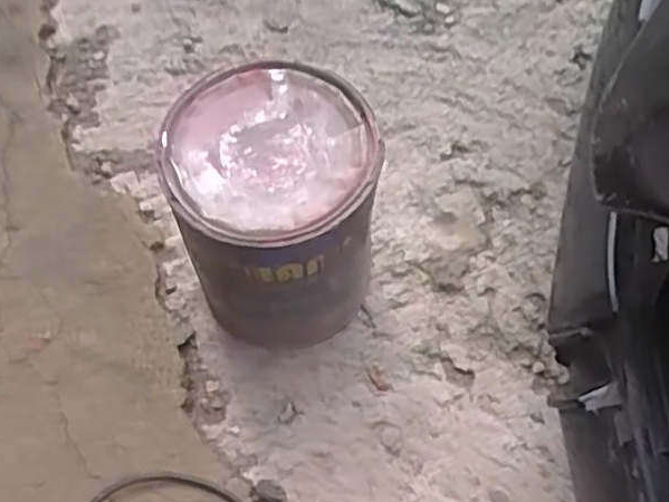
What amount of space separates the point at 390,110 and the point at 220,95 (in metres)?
0.289

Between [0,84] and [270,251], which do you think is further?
[0,84]

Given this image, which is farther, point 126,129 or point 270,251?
point 126,129

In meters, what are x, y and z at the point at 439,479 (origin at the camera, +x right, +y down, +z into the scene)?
(0.091, 0.198, 0.624)

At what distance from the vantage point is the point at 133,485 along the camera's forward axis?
1.957ft

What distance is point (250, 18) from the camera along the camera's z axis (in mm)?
885

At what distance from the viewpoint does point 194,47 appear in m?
0.857

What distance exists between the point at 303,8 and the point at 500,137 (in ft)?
0.907

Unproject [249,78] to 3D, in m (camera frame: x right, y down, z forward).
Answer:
(-0.066, -0.132, 0.564)

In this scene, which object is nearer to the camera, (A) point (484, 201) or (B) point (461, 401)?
(B) point (461, 401)

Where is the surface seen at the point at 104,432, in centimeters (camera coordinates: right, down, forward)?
(-20.1, 15.9, 61.9)

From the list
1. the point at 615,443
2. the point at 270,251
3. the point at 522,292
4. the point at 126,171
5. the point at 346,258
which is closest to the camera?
the point at 615,443

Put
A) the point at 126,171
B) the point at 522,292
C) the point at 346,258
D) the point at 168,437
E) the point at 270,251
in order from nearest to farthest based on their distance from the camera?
the point at 270,251 → the point at 346,258 → the point at 168,437 → the point at 522,292 → the point at 126,171

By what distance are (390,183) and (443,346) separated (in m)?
0.182

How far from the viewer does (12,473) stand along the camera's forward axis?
593 mm

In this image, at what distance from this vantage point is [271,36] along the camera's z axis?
2.846 ft

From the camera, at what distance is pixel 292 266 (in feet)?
1.735

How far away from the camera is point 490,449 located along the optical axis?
0.636 meters

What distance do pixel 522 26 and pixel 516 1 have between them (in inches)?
1.47

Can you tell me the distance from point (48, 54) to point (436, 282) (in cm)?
54.2

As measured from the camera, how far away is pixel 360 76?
0.826m

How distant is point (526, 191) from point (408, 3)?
28.6 centimetres

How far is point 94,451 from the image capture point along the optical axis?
610 millimetres
